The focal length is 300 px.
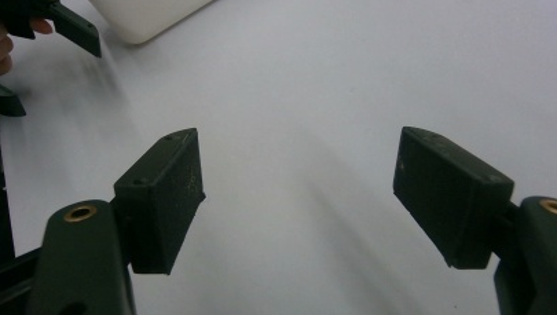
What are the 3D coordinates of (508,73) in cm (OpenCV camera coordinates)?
(14.5, -5.3, 18.7)

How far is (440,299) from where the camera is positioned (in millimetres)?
135

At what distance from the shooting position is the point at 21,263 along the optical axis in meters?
0.063

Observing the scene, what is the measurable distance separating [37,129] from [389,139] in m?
0.290

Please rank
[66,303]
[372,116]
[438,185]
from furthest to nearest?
[372,116], [438,185], [66,303]

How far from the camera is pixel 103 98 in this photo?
0.860ft

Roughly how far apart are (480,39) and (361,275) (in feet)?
0.596

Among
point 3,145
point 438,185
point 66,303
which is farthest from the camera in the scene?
point 3,145

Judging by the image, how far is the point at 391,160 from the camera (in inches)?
6.85

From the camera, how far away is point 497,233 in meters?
0.072

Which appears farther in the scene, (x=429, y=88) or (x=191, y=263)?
(x=429, y=88)

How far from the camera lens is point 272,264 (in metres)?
0.158

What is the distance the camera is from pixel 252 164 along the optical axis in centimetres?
19.2

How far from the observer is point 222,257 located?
16.5 cm

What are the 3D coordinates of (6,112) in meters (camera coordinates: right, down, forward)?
(-0.169, -0.028, 0.183)

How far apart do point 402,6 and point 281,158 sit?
16.4 centimetres

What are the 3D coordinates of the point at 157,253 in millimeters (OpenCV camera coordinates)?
(-31, 24, 75)

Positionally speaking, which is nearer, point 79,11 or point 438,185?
point 438,185

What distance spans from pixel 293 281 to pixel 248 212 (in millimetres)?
46

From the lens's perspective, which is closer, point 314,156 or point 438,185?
point 438,185

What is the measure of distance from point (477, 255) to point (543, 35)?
0.202m

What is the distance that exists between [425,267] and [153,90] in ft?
0.771

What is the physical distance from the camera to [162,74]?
26.0 centimetres
